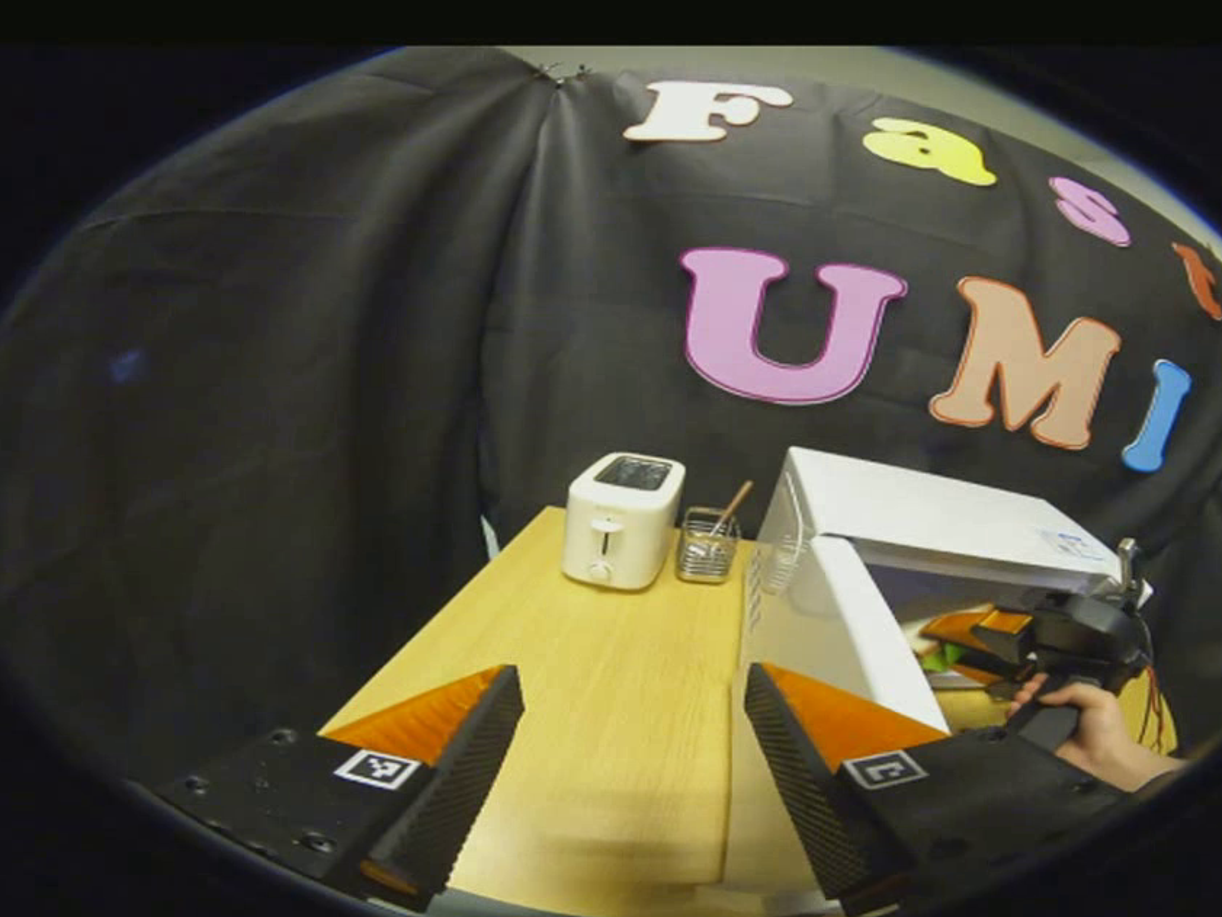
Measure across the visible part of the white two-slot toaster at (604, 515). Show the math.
True size ≈ 12.9 cm
Endpoints: (566, 507), (670, 531)
Apparent size = √((670 - 566)² + (531 - 507)²) = 107 px
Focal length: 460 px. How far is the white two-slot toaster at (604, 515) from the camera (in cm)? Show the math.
Distance from the camera = focal length · true size / apparent size = 460 · 12.9 / 107 = 55.5 cm
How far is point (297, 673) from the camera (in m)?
0.459
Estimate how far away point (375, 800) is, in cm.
5.4
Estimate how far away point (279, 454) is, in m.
0.395
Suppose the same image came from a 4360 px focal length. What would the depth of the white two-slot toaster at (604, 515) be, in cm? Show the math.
Distance from the camera = focal length · true size / apparent size = 4360 · 12.9 / 107 = 525.6 cm
